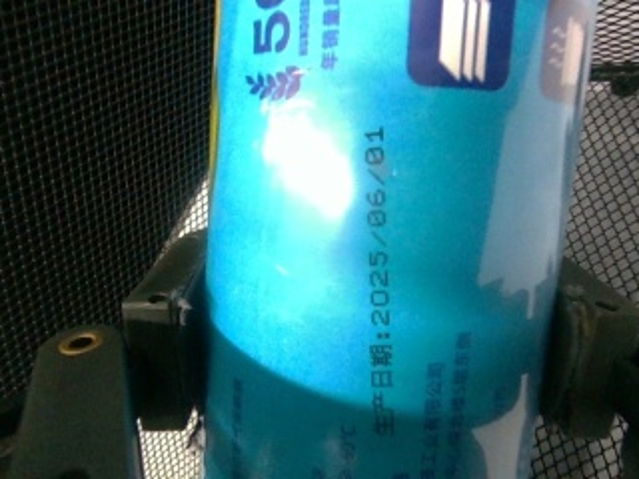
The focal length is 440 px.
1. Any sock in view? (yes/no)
No
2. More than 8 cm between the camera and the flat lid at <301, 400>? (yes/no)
No flat lid in view, so I can't say.
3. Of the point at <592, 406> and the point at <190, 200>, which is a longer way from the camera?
In this photo, of the point at <592, 406> and the point at <190, 200>, the more distant one is the point at <190, 200>.
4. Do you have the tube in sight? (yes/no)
Yes
